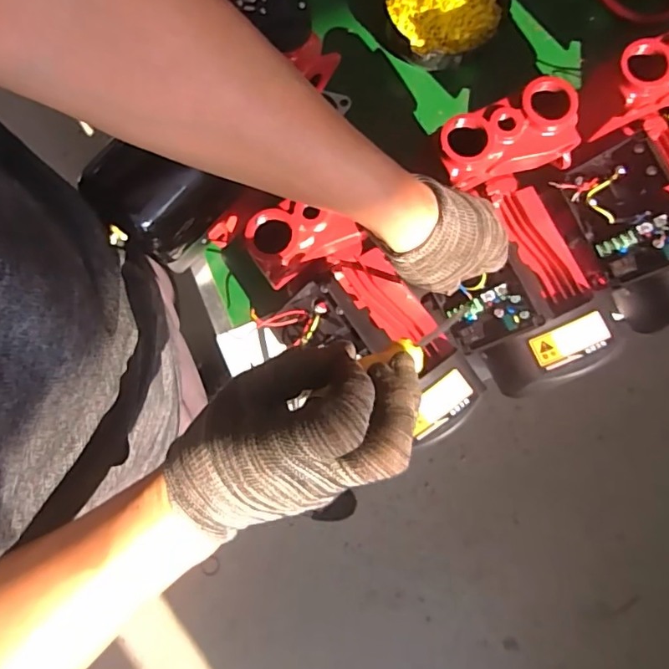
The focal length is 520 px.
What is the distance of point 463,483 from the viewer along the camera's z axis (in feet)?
4.186

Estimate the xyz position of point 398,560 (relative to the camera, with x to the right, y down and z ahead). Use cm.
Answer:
(14.7, 52.6, 128.8)

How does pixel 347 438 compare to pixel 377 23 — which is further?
pixel 377 23

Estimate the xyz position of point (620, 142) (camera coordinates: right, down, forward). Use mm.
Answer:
(263, -179, 482)

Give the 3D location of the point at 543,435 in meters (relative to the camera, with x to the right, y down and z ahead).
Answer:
(0.495, 0.234, 1.293)

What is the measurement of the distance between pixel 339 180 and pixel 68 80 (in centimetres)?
15.2

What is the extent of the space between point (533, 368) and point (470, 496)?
2.898ft

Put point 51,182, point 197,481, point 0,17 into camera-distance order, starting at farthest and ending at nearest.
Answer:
point 51,182 → point 197,481 → point 0,17

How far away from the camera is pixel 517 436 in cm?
130.0

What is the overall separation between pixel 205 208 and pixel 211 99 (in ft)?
0.512

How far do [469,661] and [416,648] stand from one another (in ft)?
0.389

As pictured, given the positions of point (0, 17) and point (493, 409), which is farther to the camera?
point (493, 409)

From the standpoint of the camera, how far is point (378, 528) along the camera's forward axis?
129.0 centimetres

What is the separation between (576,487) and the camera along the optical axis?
1298mm

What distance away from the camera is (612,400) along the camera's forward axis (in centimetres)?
129.6

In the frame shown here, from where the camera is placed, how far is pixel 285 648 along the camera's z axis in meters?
1.255

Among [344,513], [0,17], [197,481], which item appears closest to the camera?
[0,17]

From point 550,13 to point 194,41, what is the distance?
1.799 feet

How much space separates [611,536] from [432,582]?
429mm

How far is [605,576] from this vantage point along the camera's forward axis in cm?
128.0

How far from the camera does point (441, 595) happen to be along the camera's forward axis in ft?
4.196

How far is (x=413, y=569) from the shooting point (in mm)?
1284

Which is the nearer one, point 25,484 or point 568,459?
point 25,484
